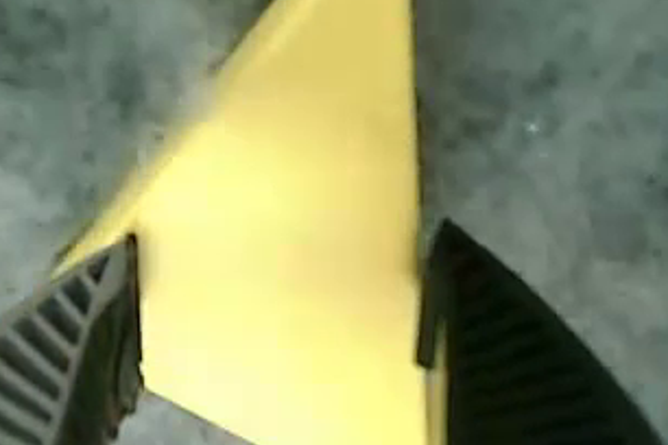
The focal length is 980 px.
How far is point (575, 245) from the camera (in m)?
0.14
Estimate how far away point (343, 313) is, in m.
0.13
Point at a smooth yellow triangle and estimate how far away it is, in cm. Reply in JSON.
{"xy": [273, 217], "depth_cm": 12.5}
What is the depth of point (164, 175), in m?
0.12
